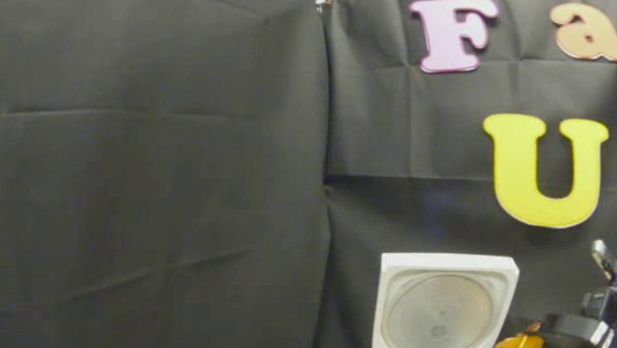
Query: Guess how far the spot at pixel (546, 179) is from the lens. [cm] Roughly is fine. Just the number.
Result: 83
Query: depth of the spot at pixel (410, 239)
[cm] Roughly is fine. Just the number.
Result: 107
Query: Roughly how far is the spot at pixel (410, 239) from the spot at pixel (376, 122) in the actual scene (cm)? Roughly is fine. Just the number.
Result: 46
